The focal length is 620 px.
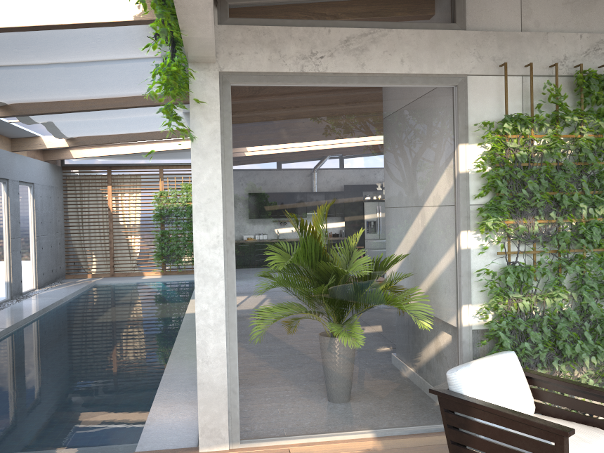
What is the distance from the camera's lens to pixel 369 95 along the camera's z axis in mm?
4539

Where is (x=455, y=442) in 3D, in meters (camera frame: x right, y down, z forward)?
(0.86, 1.20, 3.45)

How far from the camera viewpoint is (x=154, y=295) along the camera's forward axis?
13.7 metres

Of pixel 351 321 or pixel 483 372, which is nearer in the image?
pixel 483 372

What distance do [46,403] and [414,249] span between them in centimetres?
382

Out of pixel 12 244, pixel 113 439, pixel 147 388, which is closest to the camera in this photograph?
pixel 113 439

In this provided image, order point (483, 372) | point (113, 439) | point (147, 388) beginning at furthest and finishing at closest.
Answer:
1. point (147, 388)
2. point (113, 439)
3. point (483, 372)

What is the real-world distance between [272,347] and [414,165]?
66.5 inches

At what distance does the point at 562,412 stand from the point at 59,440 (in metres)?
3.74

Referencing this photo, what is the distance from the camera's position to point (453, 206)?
4638 mm

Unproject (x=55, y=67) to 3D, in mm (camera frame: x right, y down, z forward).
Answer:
(-3054, -1965, 7789)

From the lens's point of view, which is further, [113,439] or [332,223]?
[113,439]

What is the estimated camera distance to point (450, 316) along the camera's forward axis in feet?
15.3

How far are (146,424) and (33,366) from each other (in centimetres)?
305

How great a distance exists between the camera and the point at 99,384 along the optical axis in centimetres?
656

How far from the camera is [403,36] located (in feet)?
14.8

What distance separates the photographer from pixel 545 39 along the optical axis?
464 centimetres

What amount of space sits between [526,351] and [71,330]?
744 cm

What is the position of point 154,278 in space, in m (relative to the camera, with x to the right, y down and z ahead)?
(-3.97, 1.40, 16.86)

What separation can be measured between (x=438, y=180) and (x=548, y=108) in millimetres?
1033

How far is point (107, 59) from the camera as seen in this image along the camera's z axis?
7.64m

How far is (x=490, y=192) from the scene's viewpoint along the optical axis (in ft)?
15.3

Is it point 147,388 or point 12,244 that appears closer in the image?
point 147,388
